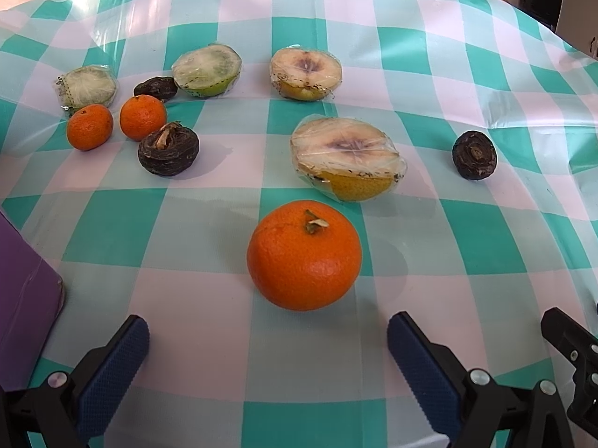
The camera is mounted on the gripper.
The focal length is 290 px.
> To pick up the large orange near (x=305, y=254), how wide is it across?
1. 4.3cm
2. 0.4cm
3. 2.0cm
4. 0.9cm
1.
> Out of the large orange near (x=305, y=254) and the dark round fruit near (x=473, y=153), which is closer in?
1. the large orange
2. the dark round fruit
1.
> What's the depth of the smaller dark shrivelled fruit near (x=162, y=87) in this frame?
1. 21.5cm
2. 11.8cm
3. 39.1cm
1.
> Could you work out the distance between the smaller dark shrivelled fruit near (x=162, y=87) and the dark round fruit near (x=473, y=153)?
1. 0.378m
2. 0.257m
2.
